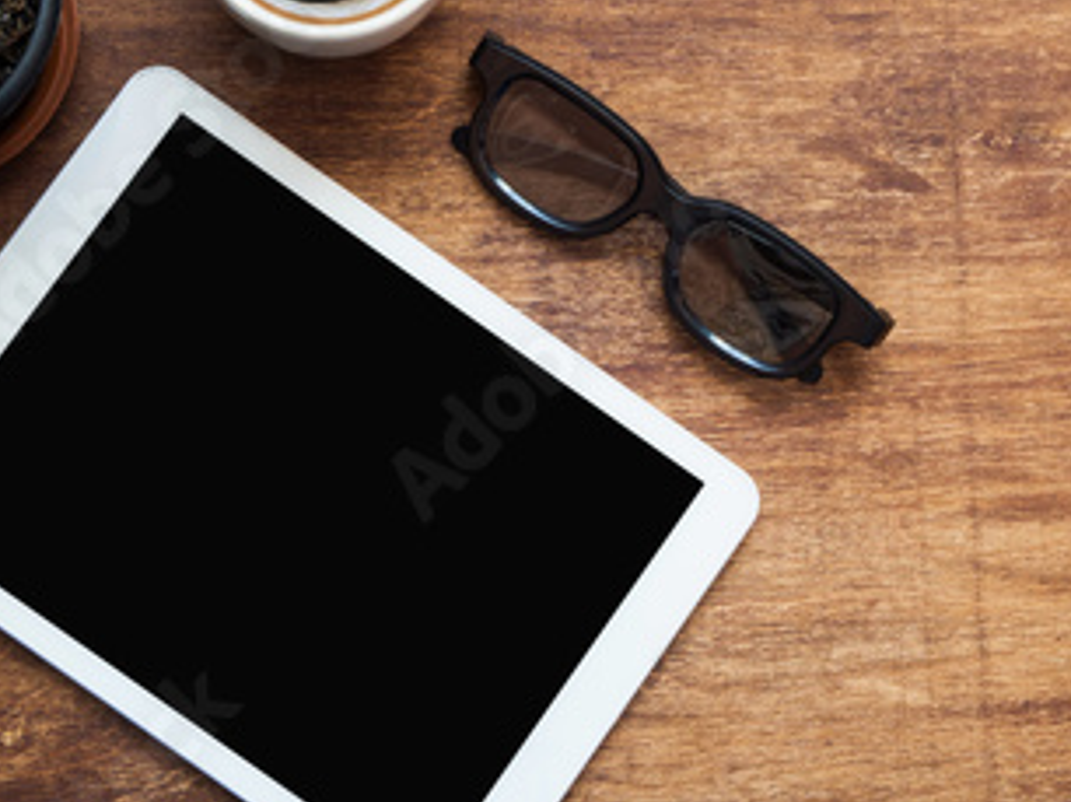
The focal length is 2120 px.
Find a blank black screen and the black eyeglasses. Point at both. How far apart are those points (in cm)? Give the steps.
Blank black screen: pixel (299, 499), depth ≈ 65.3 cm
Black eyeglasses: pixel (705, 232), depth ≈ 65.7 cm
Offset in the image plane ≈ 15.0 cm
Depth offset = 65.7 − 65.3 = 0.4 cm
Distance = √(offset in the image plane² + depth offset²) = √(15.0² + 0.4²) = 15.0 cm
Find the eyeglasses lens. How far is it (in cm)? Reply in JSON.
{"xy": [754, 292], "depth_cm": 66.1}
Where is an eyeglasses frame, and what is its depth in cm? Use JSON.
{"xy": [666, 211], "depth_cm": 65.8}
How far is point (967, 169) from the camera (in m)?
0.670
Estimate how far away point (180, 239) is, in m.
0.647
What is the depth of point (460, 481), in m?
0.655
